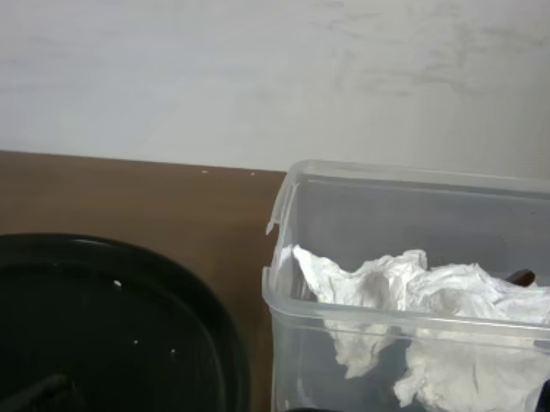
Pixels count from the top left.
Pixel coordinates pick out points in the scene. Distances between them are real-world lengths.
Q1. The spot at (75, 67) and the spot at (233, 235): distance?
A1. Estimated: 30.8 centimeters.

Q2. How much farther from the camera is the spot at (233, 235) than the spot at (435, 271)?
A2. Estimated 14.0 centimeters.

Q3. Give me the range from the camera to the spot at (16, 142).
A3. 66.1 centimeters or so.

